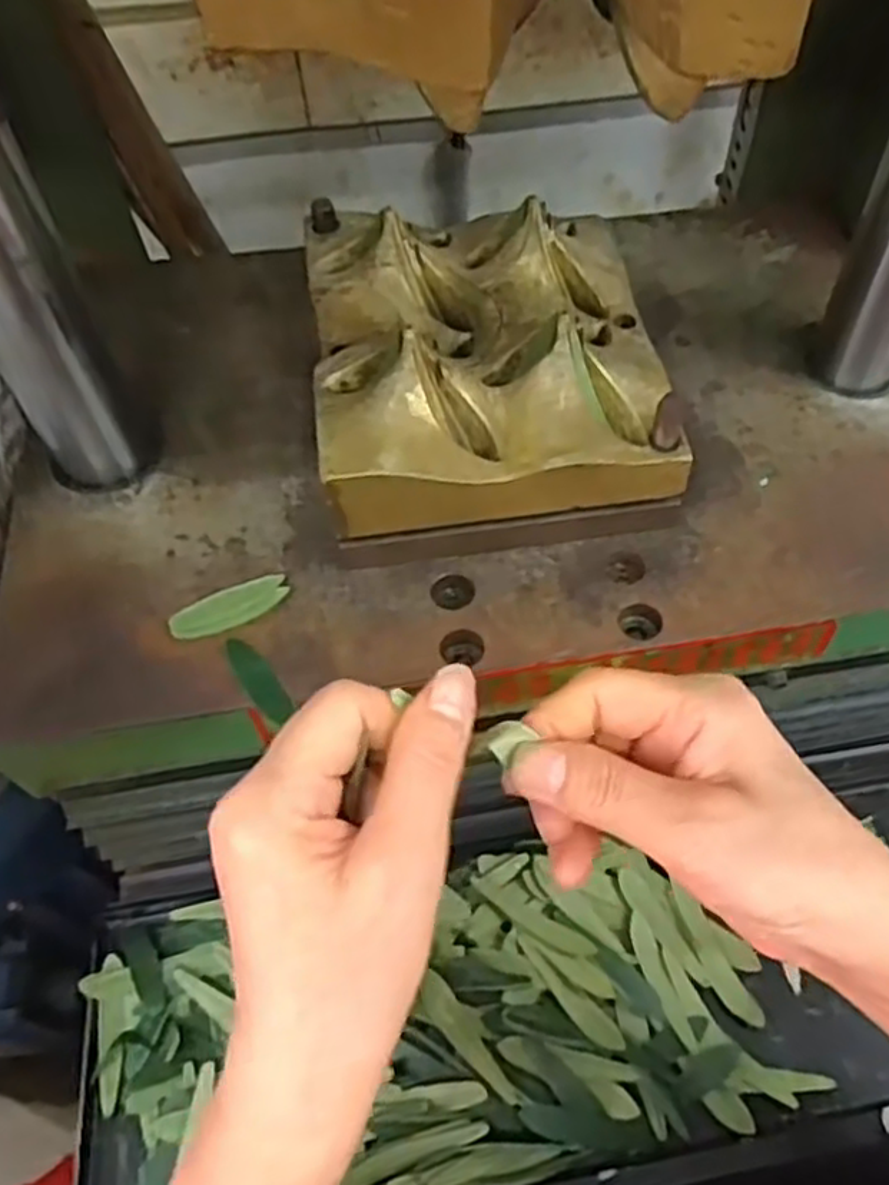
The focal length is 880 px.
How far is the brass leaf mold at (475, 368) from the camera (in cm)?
44.8
